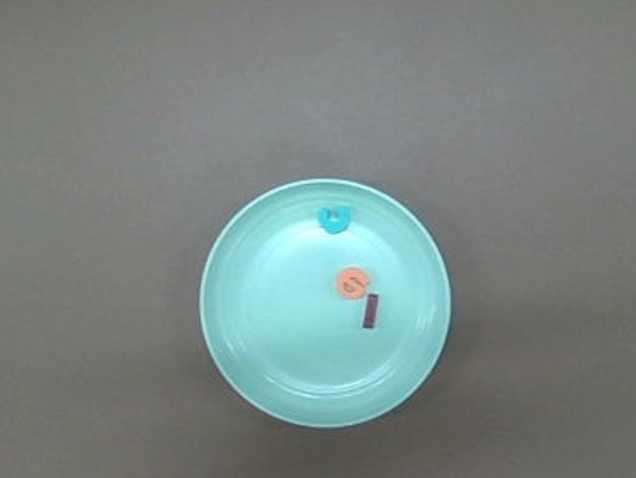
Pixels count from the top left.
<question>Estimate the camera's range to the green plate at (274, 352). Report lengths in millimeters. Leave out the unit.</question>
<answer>539</answer>
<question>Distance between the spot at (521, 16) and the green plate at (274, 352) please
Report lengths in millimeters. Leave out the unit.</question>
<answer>335</answer>
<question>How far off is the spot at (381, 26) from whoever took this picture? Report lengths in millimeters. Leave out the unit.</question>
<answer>531</answer>
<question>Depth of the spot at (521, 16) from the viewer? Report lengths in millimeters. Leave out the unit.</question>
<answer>526</answer>
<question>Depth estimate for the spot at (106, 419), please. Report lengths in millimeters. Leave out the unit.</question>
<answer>554</answer>
